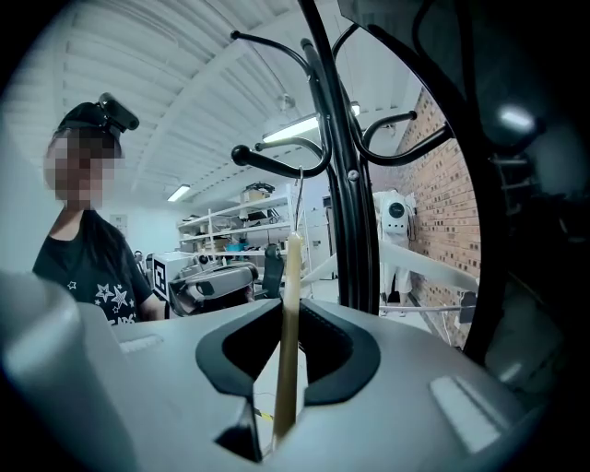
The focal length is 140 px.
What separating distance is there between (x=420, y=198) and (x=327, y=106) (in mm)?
1849

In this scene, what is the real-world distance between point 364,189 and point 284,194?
1.82m

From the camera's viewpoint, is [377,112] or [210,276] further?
[377,112]

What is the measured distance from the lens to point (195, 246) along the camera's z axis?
2890 millimetres

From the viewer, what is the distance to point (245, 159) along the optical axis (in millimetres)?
121

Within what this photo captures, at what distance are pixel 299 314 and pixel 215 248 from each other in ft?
9.58

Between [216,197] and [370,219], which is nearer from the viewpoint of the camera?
[370,219]

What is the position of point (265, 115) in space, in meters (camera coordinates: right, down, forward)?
(-0.382, -1.487, 1.431)

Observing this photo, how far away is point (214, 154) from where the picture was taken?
203.9cm

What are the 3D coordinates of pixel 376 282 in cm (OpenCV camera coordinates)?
(9.5, 5.8, 14.8)

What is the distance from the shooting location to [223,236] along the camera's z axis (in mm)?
2736

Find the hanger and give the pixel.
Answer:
(289, 324)

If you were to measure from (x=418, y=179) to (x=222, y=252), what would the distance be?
3185mm

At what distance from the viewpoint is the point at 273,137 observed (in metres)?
1.34

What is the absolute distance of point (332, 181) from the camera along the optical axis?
6.37 inches

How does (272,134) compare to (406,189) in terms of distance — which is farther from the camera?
(406,189)

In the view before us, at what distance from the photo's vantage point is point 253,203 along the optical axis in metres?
2.10

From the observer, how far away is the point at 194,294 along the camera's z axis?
0.519ft
